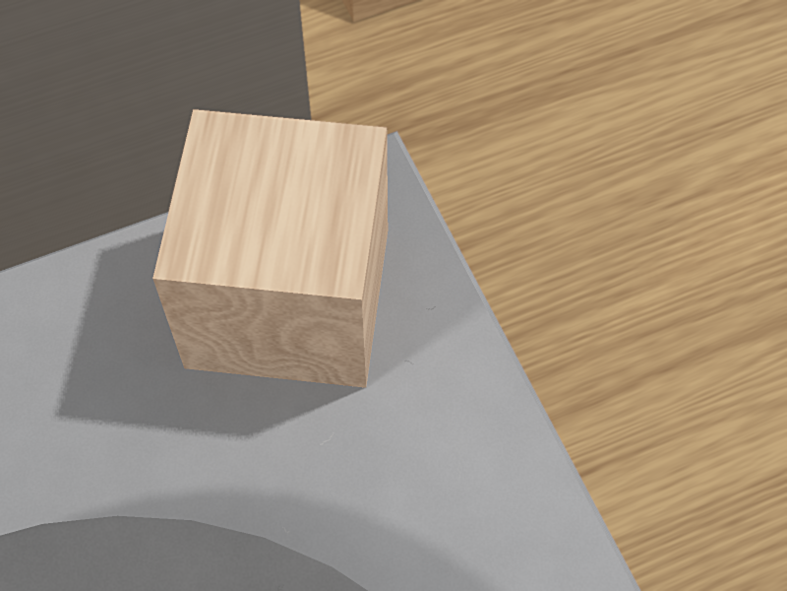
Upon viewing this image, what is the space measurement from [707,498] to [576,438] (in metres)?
0.137

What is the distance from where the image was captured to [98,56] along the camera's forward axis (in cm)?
52.0

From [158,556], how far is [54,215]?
0.310m

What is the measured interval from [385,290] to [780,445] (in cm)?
93.4

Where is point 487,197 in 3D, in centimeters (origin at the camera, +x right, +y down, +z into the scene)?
(10.3, -10.8, 136.5)

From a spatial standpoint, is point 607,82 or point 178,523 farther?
point 607,82

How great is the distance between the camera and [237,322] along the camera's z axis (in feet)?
1.124

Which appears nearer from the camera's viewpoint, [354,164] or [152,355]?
[354,164]

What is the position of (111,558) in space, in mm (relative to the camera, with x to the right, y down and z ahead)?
(-74, 69, 325)

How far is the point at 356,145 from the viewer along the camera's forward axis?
13.61 inches

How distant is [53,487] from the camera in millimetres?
356

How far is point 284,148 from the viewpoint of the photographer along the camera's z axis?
1.133ft

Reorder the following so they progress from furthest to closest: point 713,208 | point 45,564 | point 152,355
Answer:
1. point 713,208
2. point 152,355
3. point 45,564

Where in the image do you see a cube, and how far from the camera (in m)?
(275, 247), 0.330 m

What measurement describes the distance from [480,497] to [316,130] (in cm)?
11.4

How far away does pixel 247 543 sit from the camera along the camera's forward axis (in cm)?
32.3

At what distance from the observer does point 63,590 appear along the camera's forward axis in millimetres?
324

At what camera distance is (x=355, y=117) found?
1417 millimetres
